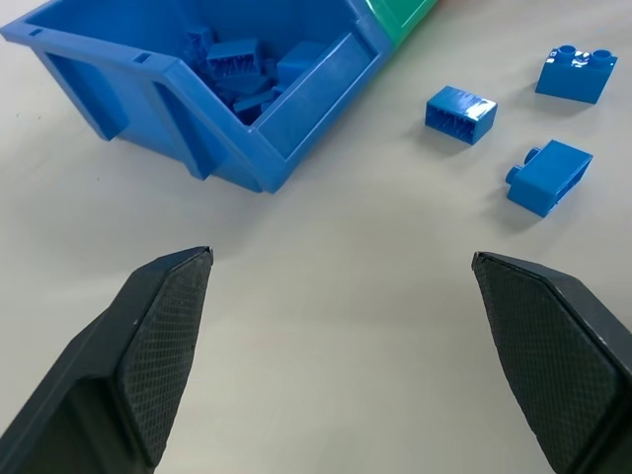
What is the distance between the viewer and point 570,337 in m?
0.066

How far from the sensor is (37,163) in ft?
0.930

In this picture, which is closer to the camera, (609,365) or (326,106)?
(609,365)

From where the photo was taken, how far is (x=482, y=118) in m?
0.204

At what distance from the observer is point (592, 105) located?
0.697 ft

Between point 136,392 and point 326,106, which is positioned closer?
point 136,392

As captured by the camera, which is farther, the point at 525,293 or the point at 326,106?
the point at 326,106

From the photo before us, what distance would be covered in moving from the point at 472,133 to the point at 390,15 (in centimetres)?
8.8

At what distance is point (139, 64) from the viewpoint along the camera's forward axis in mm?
163

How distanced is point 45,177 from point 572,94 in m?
0.341

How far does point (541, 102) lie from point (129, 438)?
0.821ft

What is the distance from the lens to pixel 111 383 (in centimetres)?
5.6

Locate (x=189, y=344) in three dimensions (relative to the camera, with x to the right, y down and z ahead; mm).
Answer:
(-27, 23, 83)

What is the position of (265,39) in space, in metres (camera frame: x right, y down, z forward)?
(-0.035, -0.139, 0.268)

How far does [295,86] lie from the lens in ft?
0.628

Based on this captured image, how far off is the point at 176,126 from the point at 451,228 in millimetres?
138

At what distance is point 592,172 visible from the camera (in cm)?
18.4
